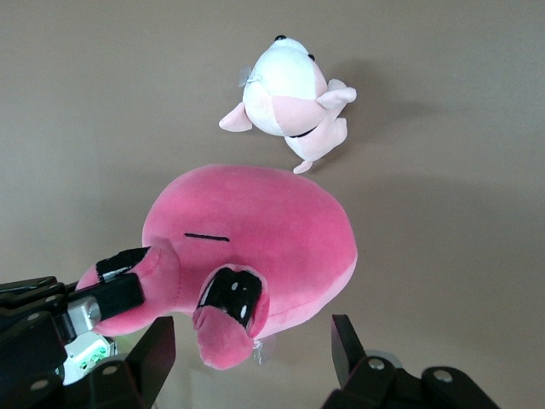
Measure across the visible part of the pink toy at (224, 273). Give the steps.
Physical size ~ 15.5 cm
Endpoints: (153, 205), (283, 329)
Size in pixels = sqrt((283 - 153)**2 + (329 - 205)**2) = 180 px
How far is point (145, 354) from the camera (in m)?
0.12
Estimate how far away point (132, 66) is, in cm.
64.6
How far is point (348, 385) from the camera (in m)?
0.10
